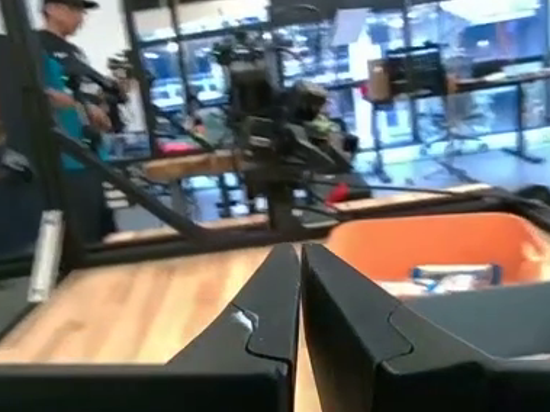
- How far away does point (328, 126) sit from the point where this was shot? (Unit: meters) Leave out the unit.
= 0.649
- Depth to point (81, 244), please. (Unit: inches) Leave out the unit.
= 31.0
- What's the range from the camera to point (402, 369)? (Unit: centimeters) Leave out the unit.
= 5.8
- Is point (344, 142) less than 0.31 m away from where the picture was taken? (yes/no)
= no
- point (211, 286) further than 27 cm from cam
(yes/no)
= yes
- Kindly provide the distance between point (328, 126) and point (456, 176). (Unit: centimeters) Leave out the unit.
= 358.7
